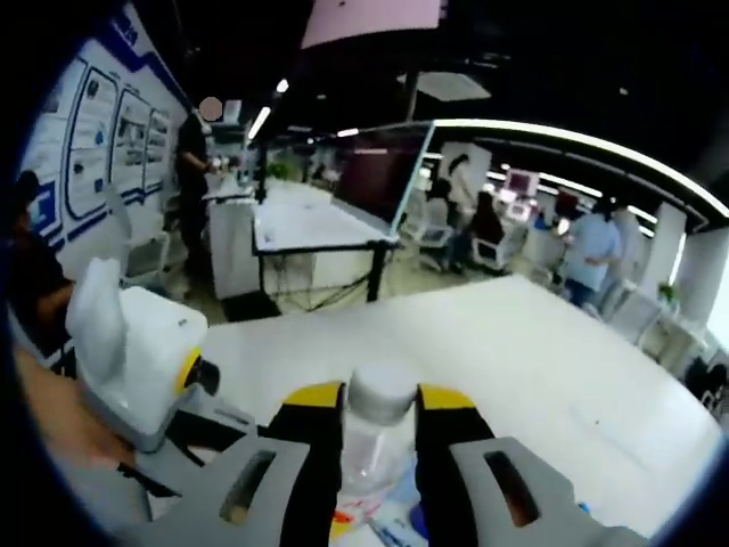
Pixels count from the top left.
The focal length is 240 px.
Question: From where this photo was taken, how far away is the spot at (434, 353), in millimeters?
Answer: Around 395 millimeters.

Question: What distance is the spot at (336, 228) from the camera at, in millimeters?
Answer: It's about 472 millimeters away.

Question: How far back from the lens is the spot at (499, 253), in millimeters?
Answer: Around 2362 millimeters.

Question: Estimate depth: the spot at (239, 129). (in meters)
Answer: The depth is 3.220 meters.

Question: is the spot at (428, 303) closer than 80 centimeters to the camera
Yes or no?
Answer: yes

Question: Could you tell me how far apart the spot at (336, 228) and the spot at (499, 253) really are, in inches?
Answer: roughly 93.0 inches

